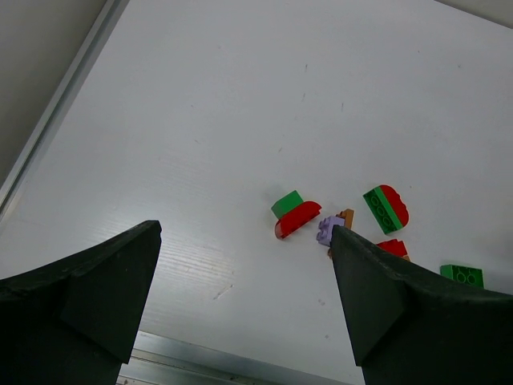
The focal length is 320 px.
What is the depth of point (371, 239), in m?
0.432
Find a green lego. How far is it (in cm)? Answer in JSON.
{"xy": [469, 276], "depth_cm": 41.9}
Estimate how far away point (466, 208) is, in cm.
47.4
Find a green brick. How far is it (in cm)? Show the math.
Position in the image: (383, 212)
Opposite edges: (371, 191), (394, 230)
Apparent size = √((394 − 371)² + (230 − 191)²) = 45 px
Real size ≈ 6.1 cm
Depth = focal length × real size ÷ apparent size = 320 × 6.1 ÷ 45 = 43.4 cm
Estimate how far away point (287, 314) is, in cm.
38.4
